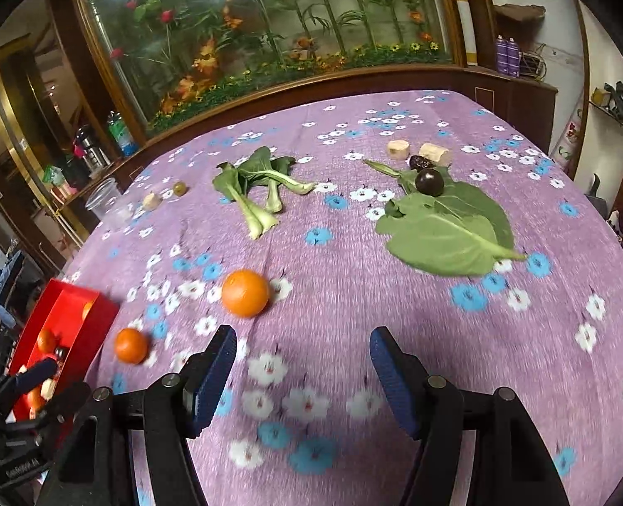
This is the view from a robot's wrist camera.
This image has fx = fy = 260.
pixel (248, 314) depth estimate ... 173 mm
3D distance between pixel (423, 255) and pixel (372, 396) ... 108 mm
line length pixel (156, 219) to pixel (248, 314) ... 283 mm
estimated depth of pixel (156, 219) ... 348 mm
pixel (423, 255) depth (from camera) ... 180 mm
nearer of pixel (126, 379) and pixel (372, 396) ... pixel (372, 396)
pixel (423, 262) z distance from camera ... 177 mm
